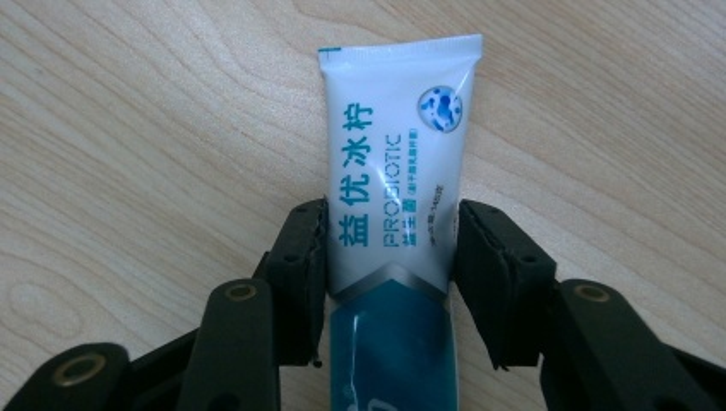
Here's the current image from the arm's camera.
1. How far away from the viewer does the surface at (208, 125) sit, in inches? Digits only.
4.4
2. Is the surface at (293, 271) farther from the camera than the surface at (59, 305)?
no
3. What's the depth to the surface at (50, 119), in inches? Digits only.
4.4
4. The surface at (293, 271) from the surface at (208, 125), distance, in inches? Digits only.
2.7
5. How long would a straight line from the surface at (59, 305) to the surface at (50, 119) be, in inches? Digits only.
2.2
6. What depth would a depth sensor at the camera report for the surface at (141, 300), in inches? Digits only.
4.4
7. Along the viewing direction, how far away is the surface at (190, 220), in inches? Digits only.
4.4
8. Checking: how far is the surface at (134, 178) from my camera right now, in inches? Digits only.
4.4
